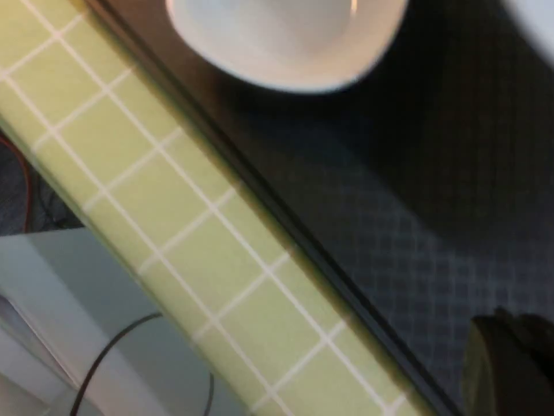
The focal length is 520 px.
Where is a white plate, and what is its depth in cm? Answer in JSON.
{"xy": [295, 45], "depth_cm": 30.1}
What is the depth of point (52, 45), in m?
0.32
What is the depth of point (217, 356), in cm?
28.5
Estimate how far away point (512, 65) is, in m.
0.30
